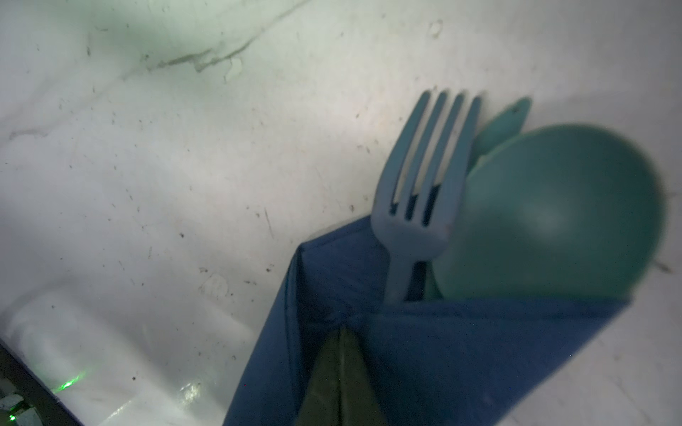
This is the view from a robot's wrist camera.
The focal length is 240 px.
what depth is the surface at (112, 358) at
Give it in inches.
Looks like 6.3in.
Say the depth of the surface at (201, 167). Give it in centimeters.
Estimated at 11.1cm.
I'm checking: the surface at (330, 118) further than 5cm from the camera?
Yes
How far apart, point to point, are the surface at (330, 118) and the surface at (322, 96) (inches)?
Roughly 0.3in.
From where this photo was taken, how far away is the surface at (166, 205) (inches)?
The depth is 4.8in.
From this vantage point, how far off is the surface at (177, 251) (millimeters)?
124mm or so.
